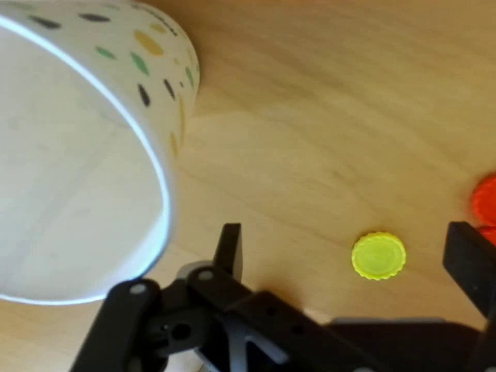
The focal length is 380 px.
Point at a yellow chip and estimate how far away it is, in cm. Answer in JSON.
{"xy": [378, 256], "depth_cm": 22.6}
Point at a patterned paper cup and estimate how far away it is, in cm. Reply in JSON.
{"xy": [179, 88], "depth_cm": 13.8}
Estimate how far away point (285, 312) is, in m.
0.09
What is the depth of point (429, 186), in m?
0.21
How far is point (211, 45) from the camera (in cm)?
18.8
